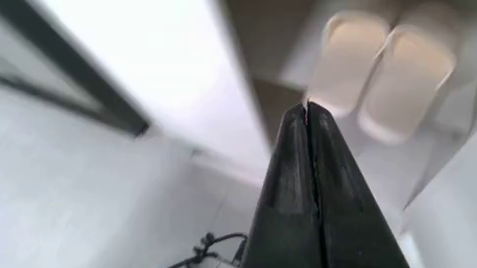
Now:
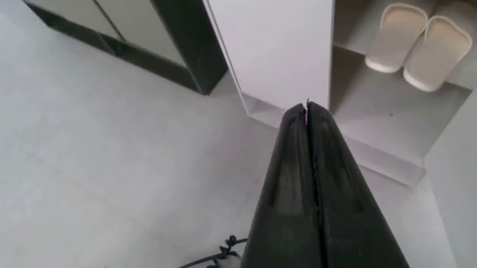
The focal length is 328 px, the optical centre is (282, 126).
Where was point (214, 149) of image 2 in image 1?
[150, 205]
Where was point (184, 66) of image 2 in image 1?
[98, 107]
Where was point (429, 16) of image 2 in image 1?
[391, 27]
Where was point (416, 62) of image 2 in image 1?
[376, 96]
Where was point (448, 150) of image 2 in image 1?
[435, 215]
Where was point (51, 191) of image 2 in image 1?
out of view
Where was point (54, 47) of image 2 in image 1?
out of view
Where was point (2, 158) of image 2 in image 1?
out of view
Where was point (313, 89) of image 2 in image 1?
[247, 137]
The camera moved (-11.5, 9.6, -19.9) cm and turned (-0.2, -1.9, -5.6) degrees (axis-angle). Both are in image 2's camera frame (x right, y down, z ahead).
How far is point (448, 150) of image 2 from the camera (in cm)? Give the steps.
In image 1: (435, 215)
Lens distortion: small
Corrected for the turn = (435, 215) rotated by (0.2, 1.9, 5.6) degrees = (439, 230)
Parallax in y = 230 - 150 = 80 px
Pixels from centre = 230 - 126 = 104 px
Depth = (focal length * move down - pixels from centre * move ahead) / parallax = (328 * 9.6 - 104 * (-19.9)) / 80 = (3148.8 - (-2069.6)) / 80 = 5218.4 / 80 = 65.2 cm
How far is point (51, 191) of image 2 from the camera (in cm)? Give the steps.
In image 1: out of view, so can't triangulate
Depth ~ 104.4 cm
